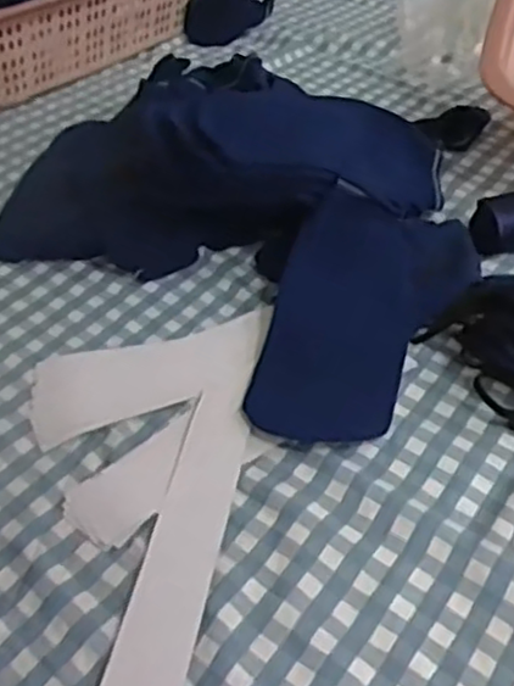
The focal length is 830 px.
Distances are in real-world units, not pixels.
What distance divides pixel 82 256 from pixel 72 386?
13.1 cm

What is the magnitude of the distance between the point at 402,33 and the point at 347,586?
2.271 feet

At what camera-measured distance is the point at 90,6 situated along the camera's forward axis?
78.1 centimetres

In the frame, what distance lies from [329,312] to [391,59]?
18.36 inches

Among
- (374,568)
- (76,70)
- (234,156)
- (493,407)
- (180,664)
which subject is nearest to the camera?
(180,664)

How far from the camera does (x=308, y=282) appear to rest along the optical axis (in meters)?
0.538

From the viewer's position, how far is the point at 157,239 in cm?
58.0

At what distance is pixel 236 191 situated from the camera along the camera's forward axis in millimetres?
567

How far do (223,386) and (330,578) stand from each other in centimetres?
13.7

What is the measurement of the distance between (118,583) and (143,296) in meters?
0.220

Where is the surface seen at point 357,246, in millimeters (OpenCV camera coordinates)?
(67, -64, 548)

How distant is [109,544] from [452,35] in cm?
71.0

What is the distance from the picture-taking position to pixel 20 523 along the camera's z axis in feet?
1.423

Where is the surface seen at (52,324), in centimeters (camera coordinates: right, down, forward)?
(-13.6, -1.3, 55.3)

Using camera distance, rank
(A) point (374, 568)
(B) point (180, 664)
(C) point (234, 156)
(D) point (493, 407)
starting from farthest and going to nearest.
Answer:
(C) point (234, 156)
(D) point (493, 407)
(A) point (374, 568)
(B) point (180, 664)

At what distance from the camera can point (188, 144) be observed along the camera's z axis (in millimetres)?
536

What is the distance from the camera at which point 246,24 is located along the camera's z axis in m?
0.925

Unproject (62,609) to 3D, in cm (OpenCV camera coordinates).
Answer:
(-8.9, 12.1, 39.9)

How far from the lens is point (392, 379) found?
0.497 metres

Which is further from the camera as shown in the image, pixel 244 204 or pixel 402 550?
pixel 244 204

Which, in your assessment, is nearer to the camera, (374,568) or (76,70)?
(374,568)

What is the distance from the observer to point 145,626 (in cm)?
38.8
